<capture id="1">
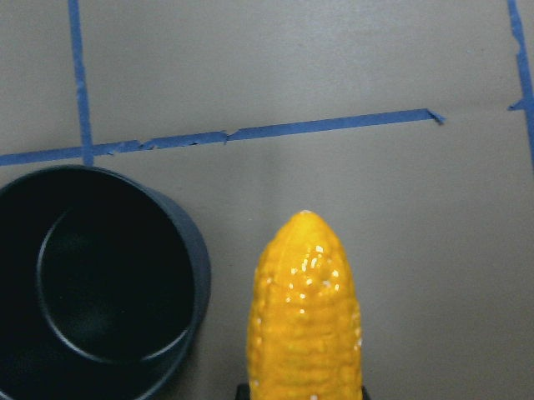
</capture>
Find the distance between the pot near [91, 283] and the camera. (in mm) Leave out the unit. 348
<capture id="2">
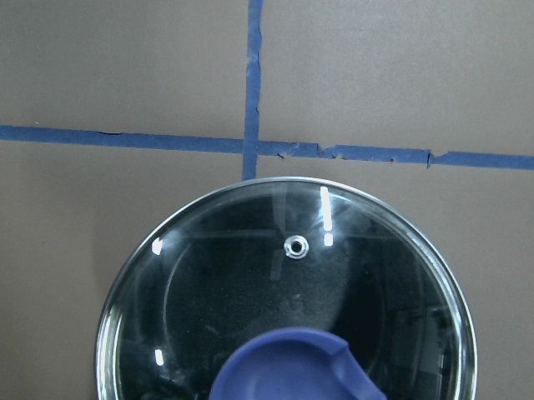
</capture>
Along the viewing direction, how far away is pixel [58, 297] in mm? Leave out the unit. 262
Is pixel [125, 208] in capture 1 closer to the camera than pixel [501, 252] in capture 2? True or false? false
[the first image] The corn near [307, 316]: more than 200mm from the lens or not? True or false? false
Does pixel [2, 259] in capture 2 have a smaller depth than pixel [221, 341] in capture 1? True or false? true
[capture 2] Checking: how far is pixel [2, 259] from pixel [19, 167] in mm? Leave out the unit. 63
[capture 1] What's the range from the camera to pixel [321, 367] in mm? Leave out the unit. 167
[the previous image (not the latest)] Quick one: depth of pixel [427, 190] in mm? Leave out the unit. 343
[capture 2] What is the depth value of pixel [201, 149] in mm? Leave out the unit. 268
